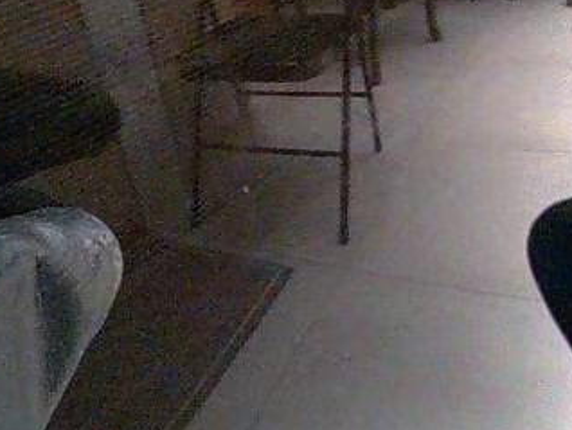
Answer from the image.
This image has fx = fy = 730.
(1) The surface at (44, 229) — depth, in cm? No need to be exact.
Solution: 9
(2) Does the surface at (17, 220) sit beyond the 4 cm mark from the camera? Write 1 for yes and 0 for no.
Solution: 1
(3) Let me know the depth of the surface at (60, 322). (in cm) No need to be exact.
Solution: 9
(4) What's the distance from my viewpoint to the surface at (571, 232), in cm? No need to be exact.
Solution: 10
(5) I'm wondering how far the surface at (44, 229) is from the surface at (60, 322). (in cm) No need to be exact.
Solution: 1
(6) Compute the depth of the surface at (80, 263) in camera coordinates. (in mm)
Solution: 91
